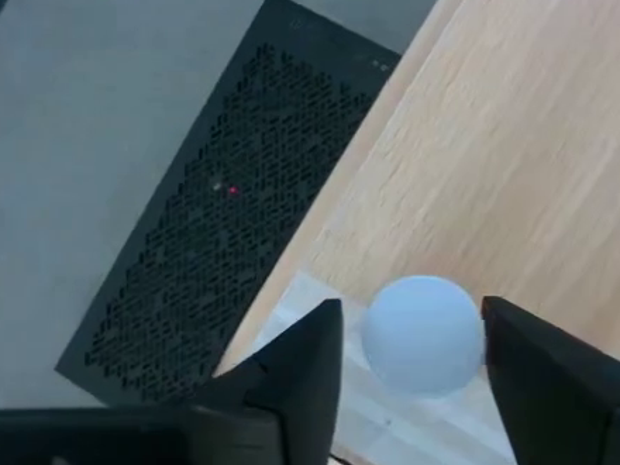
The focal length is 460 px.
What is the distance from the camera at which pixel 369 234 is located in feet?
0.520

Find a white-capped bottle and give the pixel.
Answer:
(423, 333)

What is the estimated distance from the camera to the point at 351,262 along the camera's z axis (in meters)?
0.159

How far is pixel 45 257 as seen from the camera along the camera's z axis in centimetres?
132.6

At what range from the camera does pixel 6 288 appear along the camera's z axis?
1347 millimetres

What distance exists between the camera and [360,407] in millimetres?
153

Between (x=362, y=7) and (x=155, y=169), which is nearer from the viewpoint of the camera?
(x=362, y=7)

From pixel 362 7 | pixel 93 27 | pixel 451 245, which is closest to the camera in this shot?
pixel 451 245

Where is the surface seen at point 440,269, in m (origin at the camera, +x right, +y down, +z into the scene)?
(0.045, 0.013, 0.152)

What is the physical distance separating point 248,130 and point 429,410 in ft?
1.722

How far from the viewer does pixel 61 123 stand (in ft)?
4.441

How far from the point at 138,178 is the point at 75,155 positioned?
7.96 inches

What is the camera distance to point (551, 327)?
3.22 inches

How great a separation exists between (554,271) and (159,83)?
51.62 inches

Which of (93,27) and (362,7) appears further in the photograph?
(93,27)

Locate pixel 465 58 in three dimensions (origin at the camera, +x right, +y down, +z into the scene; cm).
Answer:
(5.5, -6.2, 15.6)

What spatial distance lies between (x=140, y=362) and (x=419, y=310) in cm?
61.4

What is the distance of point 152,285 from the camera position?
25.06 inches
